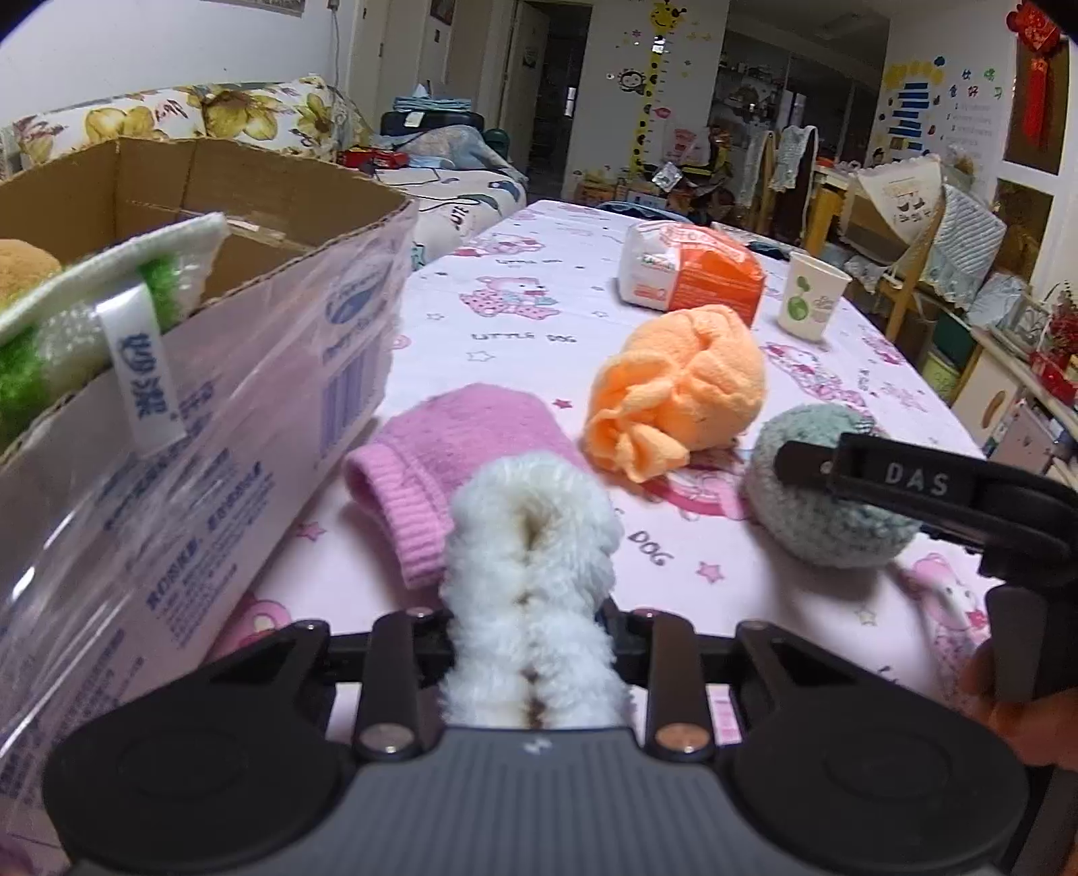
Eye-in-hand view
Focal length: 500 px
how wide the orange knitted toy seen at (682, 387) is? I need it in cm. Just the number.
6.1
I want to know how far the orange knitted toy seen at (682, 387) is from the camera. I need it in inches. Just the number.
8.1
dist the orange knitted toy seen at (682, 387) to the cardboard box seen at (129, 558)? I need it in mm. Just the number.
201
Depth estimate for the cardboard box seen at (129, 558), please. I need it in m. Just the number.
0.069
